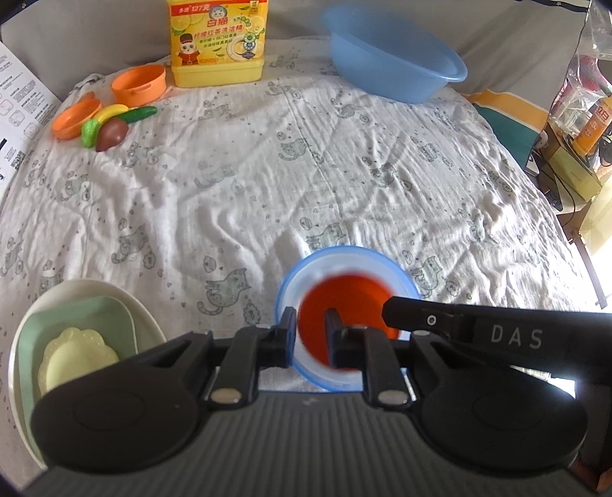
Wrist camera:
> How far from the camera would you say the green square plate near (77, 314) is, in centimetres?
Depth: 17.4 cm.
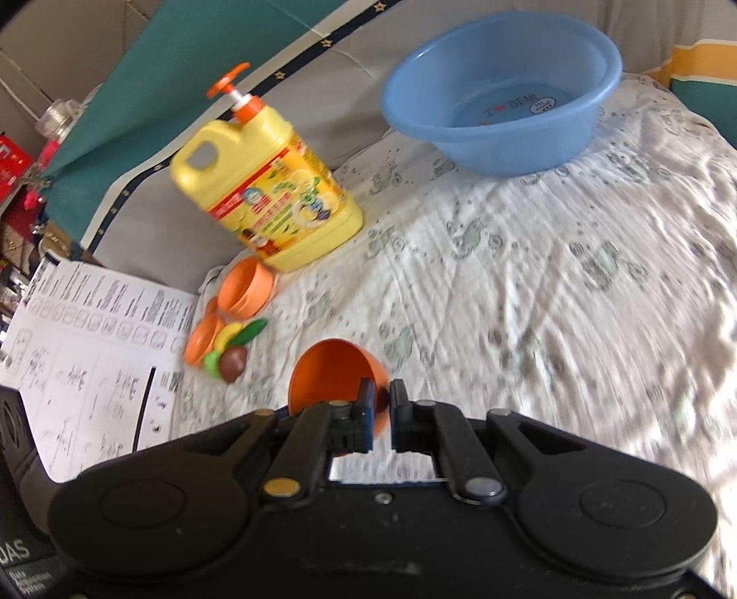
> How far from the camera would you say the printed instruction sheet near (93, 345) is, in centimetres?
Depth: 51.2 cm.
